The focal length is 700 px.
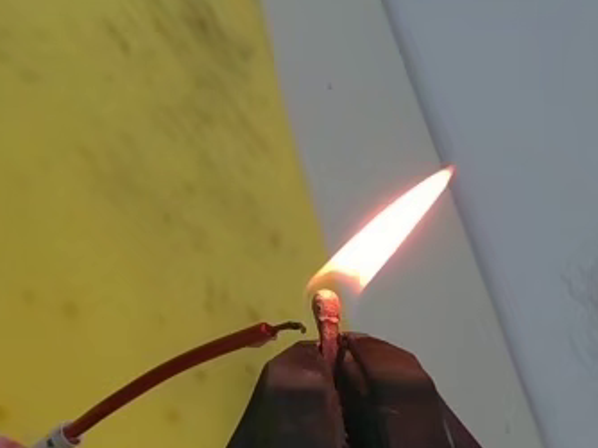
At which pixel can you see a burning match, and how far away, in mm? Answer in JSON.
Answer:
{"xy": [324, 316], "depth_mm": 110}

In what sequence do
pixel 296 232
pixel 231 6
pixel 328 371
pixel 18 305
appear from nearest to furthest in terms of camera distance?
pixel 328 371 → pixel 18 305 → pixel 296 232 → pixel 231 6

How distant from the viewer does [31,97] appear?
1.016 ft

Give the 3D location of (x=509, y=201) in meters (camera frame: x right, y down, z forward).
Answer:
(0.198, -0.020, 0.672)

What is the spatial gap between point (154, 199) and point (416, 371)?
0.271 meters

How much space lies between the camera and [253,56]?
1.577ft

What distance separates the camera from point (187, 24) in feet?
1.440

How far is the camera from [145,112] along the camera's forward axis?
367mm

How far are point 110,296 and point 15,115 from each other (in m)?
0.088

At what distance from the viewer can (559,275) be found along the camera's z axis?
627 millimetres

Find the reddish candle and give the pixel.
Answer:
(165, 373)

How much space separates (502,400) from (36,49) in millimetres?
438

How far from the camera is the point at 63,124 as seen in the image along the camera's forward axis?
0.317m

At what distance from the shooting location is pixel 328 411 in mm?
75

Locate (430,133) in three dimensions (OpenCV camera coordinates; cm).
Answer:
(13.5, -9.3, 74.3)

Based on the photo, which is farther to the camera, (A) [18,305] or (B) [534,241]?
(B) [534,241]

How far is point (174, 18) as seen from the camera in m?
0.431

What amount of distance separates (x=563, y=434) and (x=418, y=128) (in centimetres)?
31.9

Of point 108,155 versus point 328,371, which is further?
point 108,155
